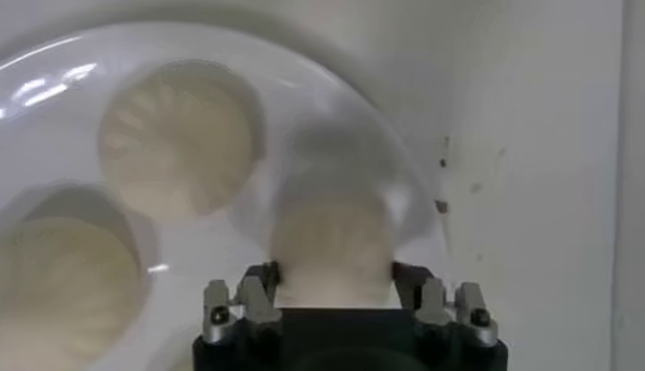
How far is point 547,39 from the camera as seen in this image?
0.289 meters

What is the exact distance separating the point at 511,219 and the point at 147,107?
253 millimetres

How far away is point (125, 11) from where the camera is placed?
8.92 inches

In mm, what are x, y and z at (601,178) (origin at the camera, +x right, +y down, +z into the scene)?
(212, -6, 300)

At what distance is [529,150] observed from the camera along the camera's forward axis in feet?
0.939

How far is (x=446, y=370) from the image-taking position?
0.450ft

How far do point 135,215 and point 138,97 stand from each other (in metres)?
0.067

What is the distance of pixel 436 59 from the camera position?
0.270 m

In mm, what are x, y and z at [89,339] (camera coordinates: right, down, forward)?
(-129, 85, 216)

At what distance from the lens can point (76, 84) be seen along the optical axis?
0.210 m

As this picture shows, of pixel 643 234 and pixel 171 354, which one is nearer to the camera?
pixel 171 354

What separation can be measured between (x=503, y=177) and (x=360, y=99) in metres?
0.120

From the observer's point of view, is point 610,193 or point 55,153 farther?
point 610,193

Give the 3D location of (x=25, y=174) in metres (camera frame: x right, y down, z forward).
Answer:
(-0.161, -0.006, 0.209)

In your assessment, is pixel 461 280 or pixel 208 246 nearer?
pixel 208 246

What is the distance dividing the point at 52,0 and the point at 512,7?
30.0 cm

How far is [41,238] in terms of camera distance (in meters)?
0.212

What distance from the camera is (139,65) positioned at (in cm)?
21.6

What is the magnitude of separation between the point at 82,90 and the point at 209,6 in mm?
89

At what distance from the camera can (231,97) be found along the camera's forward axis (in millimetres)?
233

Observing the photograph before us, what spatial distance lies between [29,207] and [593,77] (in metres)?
0.388
